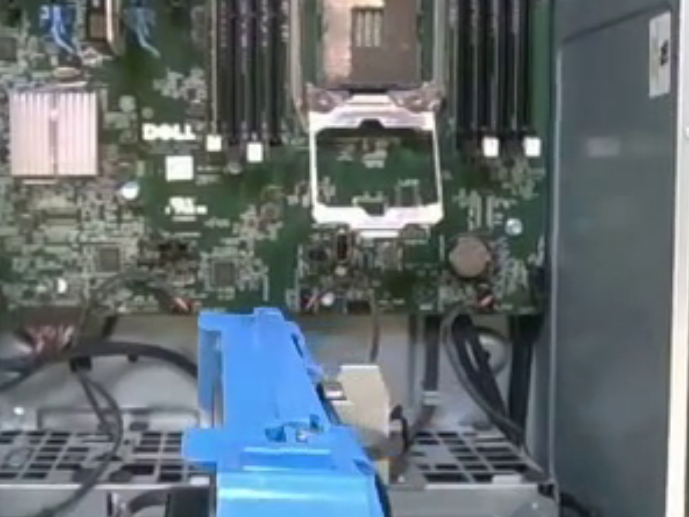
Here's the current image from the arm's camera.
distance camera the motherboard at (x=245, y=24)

About 45.8 cm.

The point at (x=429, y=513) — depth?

The depth is 41.0 cm.

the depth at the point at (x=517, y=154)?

It's roughly 48.4 cm from the lens.

